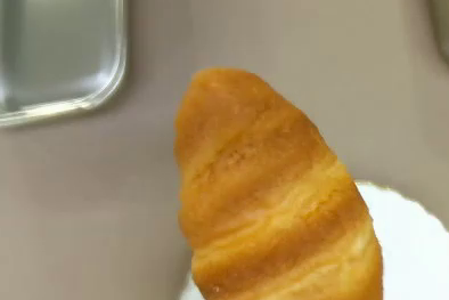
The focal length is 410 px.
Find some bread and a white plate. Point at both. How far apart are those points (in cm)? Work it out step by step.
Bread: at (276, 221), depth ≈ 10.1 cm
White plate: at (427, 278), depth ≈ 28.5 cm
Offset in the image plane ≈ 13.2 cm
Depth offset = 28.5 − 10.1 = 18.4 cm
Total distance = √(offset in the image plane² + depth offset²) = √(13.2² + 18.4²) = 22.6 cm
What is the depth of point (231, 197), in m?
0.103
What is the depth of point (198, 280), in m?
0.107
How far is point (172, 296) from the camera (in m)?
0.281
